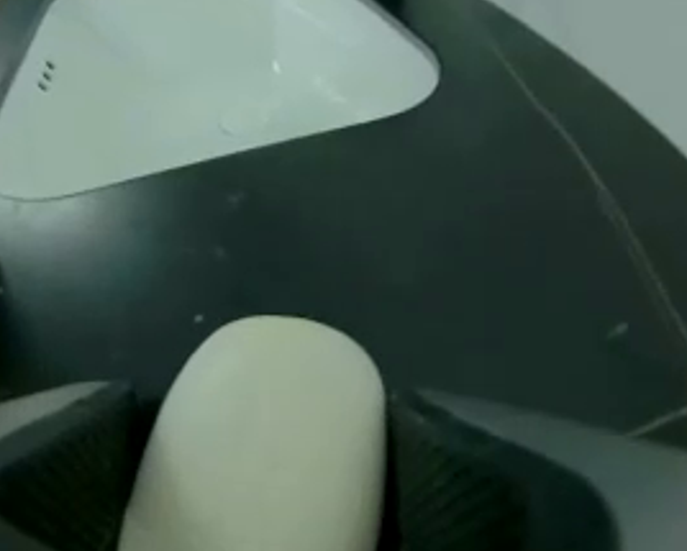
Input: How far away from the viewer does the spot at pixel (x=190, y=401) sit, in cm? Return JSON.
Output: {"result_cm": 8.6}
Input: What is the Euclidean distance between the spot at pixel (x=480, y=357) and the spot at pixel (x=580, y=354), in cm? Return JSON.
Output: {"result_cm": 3.7}
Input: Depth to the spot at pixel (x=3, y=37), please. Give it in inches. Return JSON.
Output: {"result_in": 9.0}
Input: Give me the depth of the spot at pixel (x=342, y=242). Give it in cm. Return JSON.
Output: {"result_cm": 14.5}
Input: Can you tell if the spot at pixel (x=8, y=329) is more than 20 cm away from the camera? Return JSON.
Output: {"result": false}
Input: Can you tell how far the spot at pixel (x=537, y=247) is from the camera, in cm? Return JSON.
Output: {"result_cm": 15.2}
